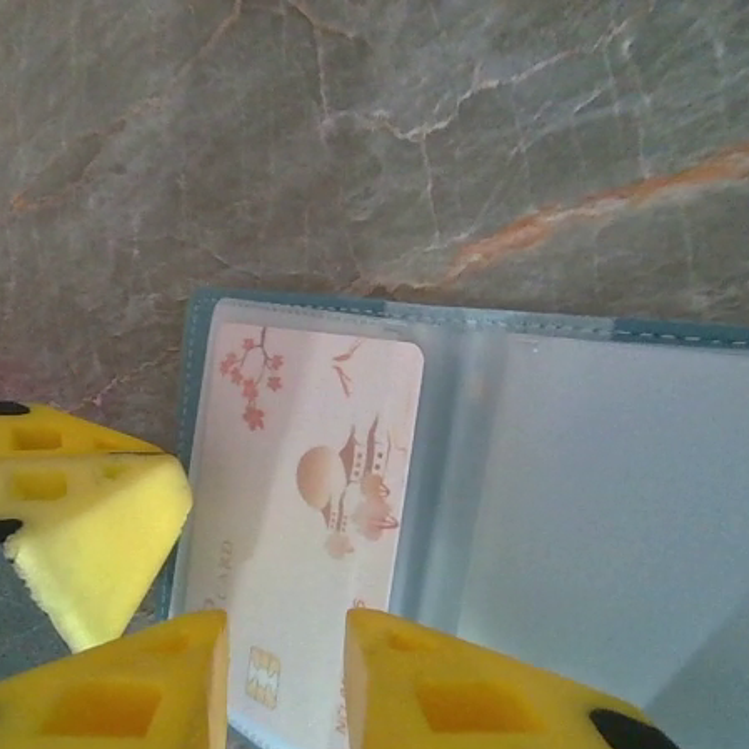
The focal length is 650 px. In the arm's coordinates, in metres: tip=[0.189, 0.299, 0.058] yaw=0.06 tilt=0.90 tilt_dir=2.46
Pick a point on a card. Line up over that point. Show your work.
Card: at (307, 412)
Going straight down, the gripper lands at: (435, 597)
Gap right in the image: about -0.030 m
Gap up in the image: about 0.037 m
Image right, in the arm's axes = (cos(yaw), sin(yaw)) = (cos(0.06), sin(0.06)) = (0.998, 0.060)
Image up, in the arm's axes = (-sin(yaw), cos(yaw)) = (-0.060, 0.998)
Move = gap right * image right + gap up * image up = -0.030 * (0.998, 0.060) + 0.037 * (-0.060, 0.998) = (-0.032, 0.035) m
New position = tip + move = (0.189, 0.299) + (-0.032, 0.035) = (0.157, 0.334) m
Distance to move = sqrt((-0.032)^2 + 0.035^2) = 0.047 m
Already lined up (within 0.02 m)? 0.047 >= 0.02, so no
